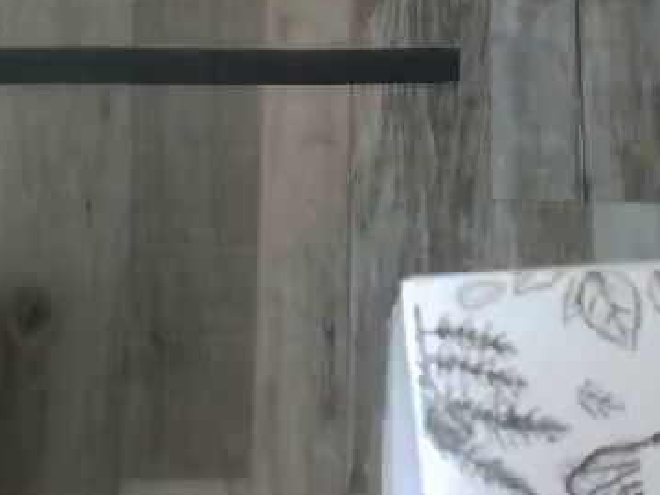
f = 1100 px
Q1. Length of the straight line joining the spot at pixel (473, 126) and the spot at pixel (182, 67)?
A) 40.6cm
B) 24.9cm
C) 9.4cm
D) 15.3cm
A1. D

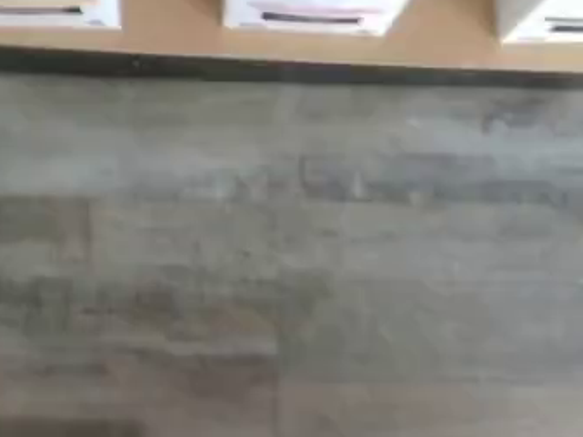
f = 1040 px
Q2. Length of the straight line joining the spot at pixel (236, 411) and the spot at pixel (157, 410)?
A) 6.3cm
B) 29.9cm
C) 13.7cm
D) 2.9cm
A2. A

